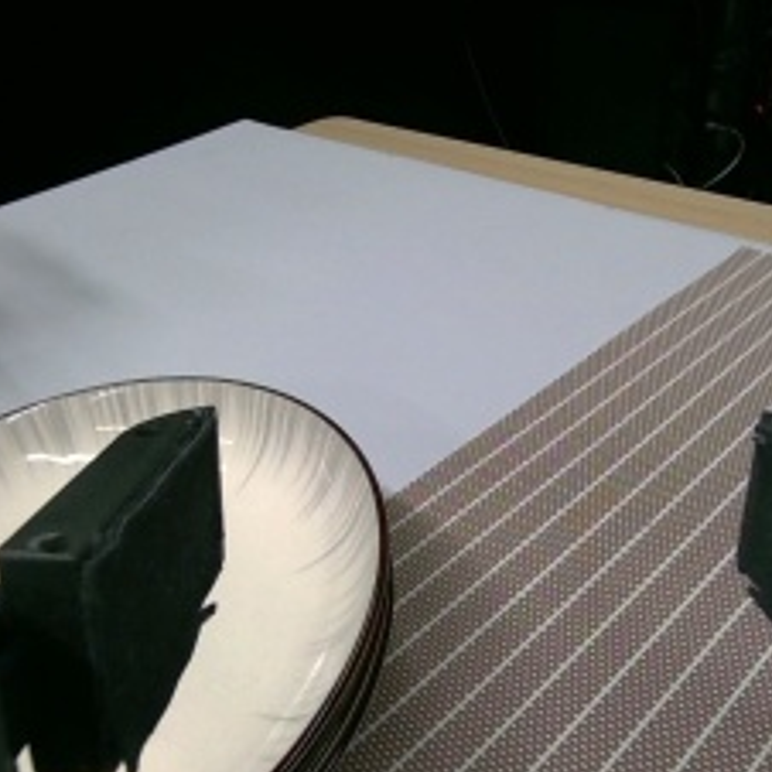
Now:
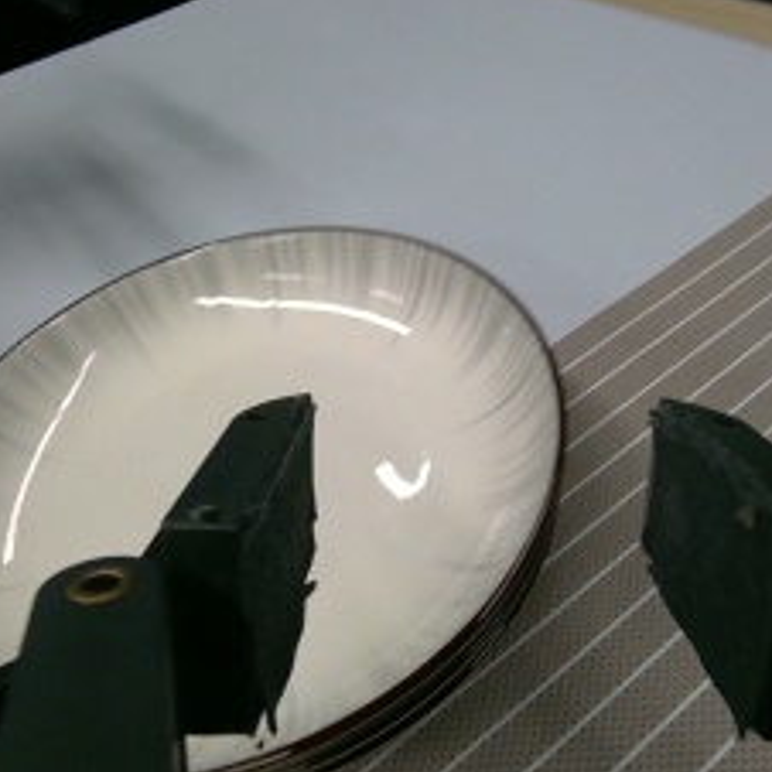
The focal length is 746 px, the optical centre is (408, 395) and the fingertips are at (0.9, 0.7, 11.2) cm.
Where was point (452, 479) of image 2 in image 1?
[280, 628]
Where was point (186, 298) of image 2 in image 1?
[32, 451]
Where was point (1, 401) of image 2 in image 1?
out of view
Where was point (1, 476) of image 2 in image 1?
out of view
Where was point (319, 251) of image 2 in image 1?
[170, 400]
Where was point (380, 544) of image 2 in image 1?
[208, 696]
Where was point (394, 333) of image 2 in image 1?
[240, 479]
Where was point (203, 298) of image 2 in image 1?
[48, 451]
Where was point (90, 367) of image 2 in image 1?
out of view
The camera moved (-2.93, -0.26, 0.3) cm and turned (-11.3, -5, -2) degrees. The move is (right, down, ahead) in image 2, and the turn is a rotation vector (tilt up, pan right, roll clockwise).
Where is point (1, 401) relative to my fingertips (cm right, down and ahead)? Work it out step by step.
In image 1: out of view, so can't triangulate
Depth ≈ 23.2 cm
Right of the camera = (x - centre x) · depth / focal length = (1 - 408) · 23.2 / 746 = -12.7 cm
Down from the camera = (y - centre y) · depth / focal length = (401 - 395) · 23.2 / 746 = 0.2 cm
Offset = (right, down, depth) - fingertips = (-12.7, 0.2, 23.2) - (0.9, 0.7, 11.2) = (-13.6, -0.5, 12.0) cm
Between the fingers? no
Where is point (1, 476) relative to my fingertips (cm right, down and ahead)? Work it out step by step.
In image 1: out of view, so can't triangulate
Depth ≈ 22.6 cm
Right of the camera = (x - centre x) · depth / focal length = (1 - 408) · 22.6 / 746 = -12.3 cm
Down from the camera = (y - centre y) · depth / focal length = (476 - 395) · 22.6 / 746 = 2.5 cm
Offset = (right, down, depth) - fingertips = (-12.3, 2.5, 22.6) - (0.9, 0.7, 11.2) = (-13.2, 1.8, 11.4) cm
Between the fingers? no
